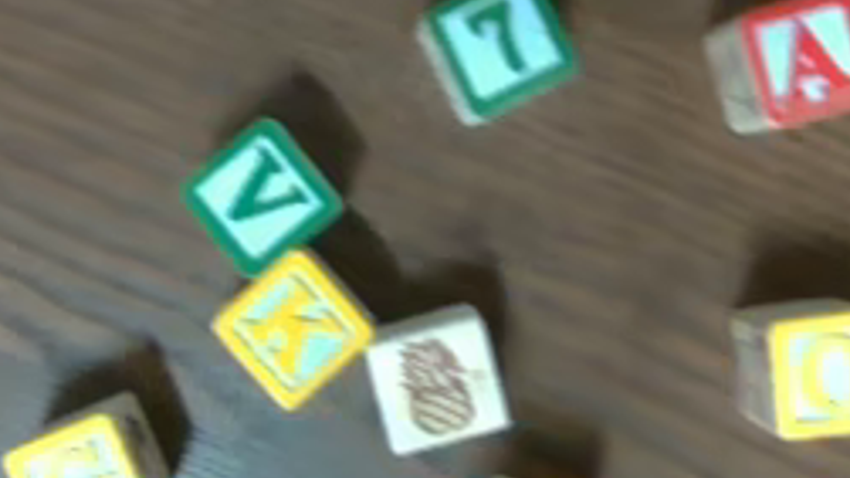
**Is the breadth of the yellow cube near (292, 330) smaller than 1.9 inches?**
Yep

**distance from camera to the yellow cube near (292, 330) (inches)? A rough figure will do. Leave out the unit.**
11

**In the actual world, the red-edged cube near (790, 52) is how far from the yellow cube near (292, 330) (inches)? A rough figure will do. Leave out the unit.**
6

